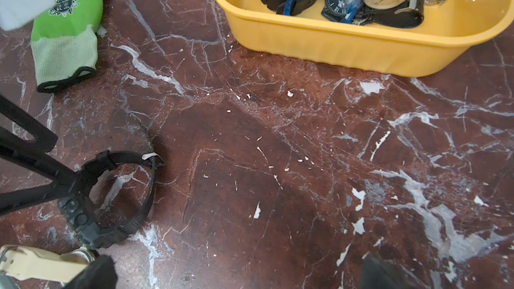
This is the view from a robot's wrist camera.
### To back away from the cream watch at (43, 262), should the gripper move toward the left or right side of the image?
right

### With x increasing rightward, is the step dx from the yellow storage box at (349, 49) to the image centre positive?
no

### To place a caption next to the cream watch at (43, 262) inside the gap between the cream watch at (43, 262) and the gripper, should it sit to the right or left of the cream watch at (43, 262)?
right

